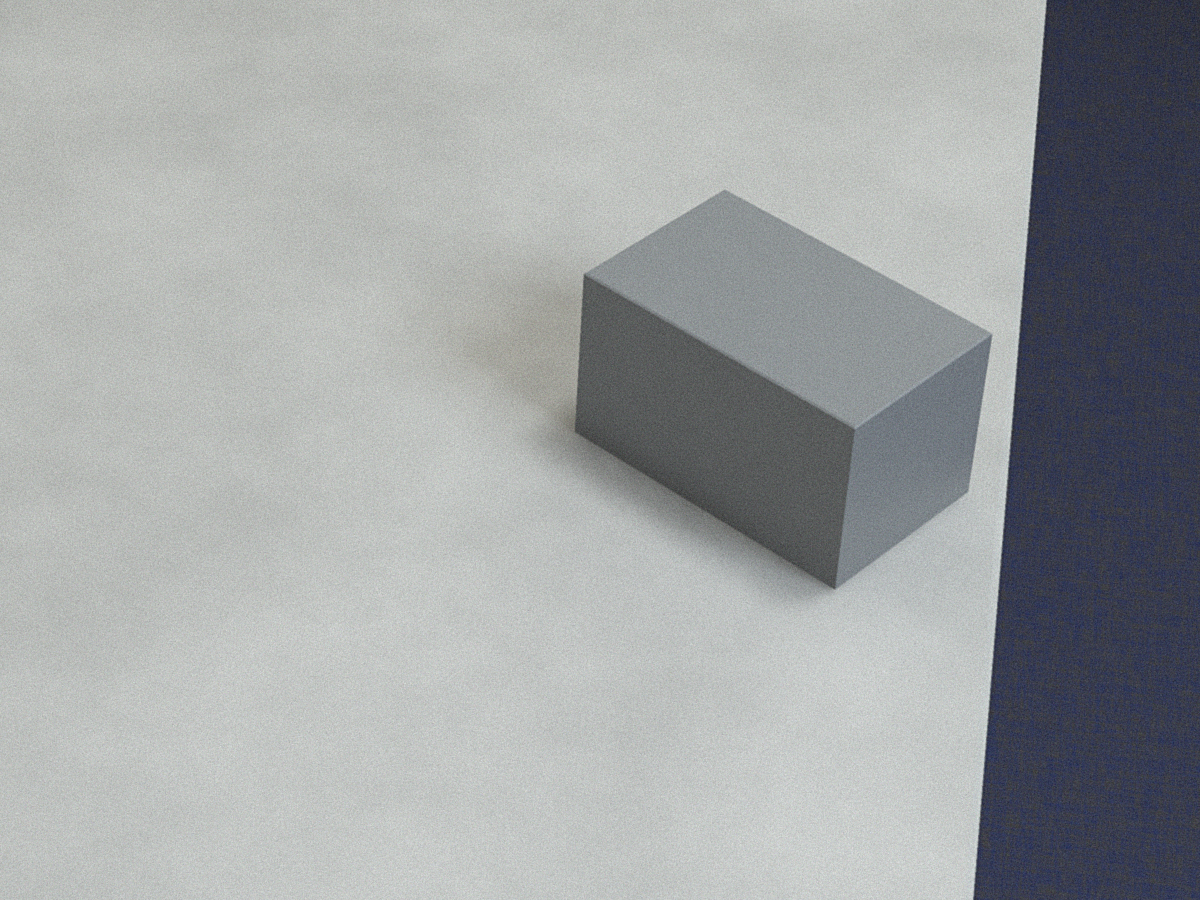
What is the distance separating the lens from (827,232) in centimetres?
90.0

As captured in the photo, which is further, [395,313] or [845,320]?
[395,313]

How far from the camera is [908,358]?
77.4cm

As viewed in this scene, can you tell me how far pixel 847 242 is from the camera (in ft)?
2.943

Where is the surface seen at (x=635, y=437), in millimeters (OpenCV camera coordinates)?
(9, -3, 809)

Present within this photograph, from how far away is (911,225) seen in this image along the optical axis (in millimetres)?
905

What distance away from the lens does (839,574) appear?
2.562 feet

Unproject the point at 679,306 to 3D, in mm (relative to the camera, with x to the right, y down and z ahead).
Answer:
(19, -34, 785)

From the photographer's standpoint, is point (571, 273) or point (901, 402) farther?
point (571, 273)

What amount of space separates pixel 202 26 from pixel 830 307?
10.43 inches

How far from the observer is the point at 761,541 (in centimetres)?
79.4

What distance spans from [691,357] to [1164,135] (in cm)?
169.4

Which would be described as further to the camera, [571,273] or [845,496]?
[571,273]

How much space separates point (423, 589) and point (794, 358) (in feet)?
0.339

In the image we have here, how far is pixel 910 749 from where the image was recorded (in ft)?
2.434

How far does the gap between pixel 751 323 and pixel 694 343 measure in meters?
0.015

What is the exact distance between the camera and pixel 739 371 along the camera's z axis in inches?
30.36

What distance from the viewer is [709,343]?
775 mm

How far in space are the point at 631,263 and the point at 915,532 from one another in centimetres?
9.6

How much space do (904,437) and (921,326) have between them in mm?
29

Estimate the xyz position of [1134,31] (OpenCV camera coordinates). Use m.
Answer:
(0.412, -0.322, 2.528)
